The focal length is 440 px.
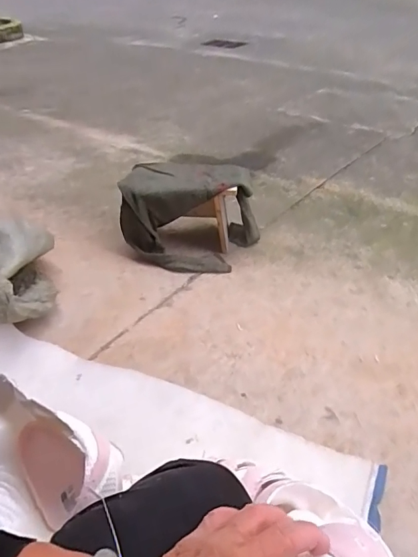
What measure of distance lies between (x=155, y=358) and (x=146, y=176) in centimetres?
58.3

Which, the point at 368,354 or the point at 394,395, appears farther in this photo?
the point at 368,354

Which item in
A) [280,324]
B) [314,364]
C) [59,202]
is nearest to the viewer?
[314,364]

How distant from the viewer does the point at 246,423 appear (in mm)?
908

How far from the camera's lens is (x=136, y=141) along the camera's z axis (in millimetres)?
2281

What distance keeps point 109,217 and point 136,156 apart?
2.033ft

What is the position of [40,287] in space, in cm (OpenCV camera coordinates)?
(-45.1, 2.4, 116.7)

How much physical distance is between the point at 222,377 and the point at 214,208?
532mm

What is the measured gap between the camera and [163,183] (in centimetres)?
131.7

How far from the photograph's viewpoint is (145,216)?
1.328 m

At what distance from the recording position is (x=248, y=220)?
56.67 inches

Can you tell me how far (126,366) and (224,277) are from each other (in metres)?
0.421

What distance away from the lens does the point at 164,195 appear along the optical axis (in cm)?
129.2

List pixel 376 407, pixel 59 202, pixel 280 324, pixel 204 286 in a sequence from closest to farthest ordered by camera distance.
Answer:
pixel 376 407
pixel 280 324
pixel 204 286
pixel 59 202

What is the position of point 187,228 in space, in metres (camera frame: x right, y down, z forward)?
(-0.076, -0.175, 1.537)

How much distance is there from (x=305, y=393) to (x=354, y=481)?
21.6 centimetres

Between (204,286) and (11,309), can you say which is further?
(204,286)

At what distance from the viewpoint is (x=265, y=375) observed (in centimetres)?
101.5

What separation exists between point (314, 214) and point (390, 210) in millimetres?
302

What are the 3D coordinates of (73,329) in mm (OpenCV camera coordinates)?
(-354, 134, 1144)

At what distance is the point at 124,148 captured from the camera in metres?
2.186

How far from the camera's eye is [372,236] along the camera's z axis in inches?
60.12

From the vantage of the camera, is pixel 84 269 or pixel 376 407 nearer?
pixel 376 407
